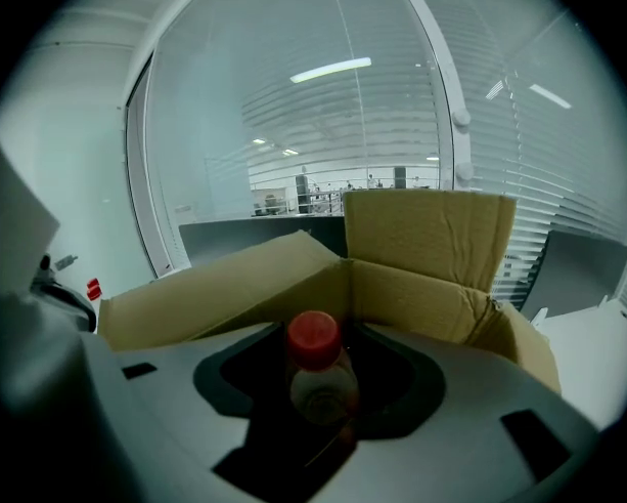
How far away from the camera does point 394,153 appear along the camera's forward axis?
0.811ft

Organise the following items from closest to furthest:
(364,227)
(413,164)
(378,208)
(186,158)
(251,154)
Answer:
(378,208) → (364,227) → (413,164) → (251,154) → (186,158)

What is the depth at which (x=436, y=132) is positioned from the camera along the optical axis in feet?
0.65

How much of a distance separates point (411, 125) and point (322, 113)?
18.3 centimetres

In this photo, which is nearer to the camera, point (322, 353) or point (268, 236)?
point (322, 353)

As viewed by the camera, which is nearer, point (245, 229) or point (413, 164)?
point (413, 164)

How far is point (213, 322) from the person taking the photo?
0.11m

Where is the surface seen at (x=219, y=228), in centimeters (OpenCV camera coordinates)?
(-28.4, -6.7, 41.9)

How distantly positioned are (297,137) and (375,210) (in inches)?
11.13

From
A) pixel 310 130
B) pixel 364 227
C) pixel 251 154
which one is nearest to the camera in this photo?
pixel 364 227

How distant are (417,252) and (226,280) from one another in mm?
205

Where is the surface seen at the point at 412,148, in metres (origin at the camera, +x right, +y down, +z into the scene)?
(0.190, -0.196, 0.229)

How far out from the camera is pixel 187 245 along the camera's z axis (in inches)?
21.02

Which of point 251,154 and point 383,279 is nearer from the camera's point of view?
point 383,279

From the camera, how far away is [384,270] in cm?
17.7

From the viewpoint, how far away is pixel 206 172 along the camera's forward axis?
45.2 centimetres

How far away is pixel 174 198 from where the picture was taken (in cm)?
57.0

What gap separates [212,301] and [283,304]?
0.236ft

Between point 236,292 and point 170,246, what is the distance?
967 millimetres

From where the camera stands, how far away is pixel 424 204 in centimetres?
12.0

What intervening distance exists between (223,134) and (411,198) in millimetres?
548

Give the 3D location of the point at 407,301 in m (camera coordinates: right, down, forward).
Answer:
(0.113, 0.061, 0.165)

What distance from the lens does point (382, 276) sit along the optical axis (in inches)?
7.14
